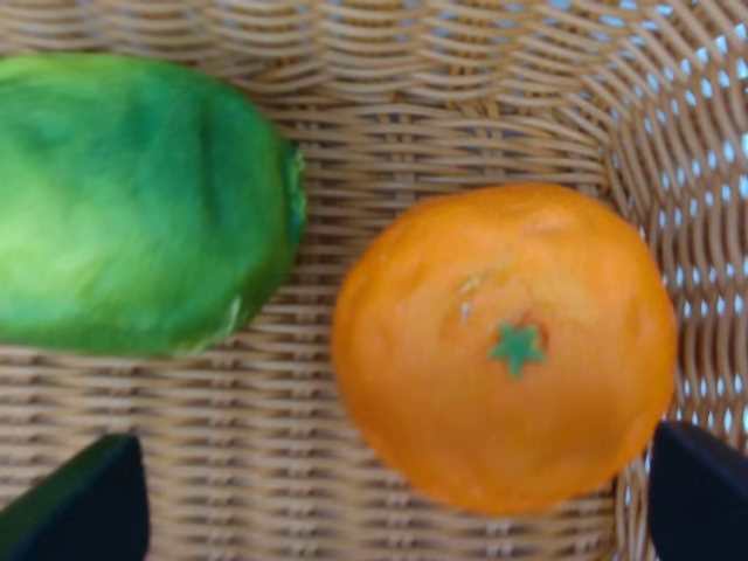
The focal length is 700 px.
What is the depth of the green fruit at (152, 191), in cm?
14.6
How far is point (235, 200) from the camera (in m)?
0.14
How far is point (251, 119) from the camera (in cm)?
15.5
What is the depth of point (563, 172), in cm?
20.2
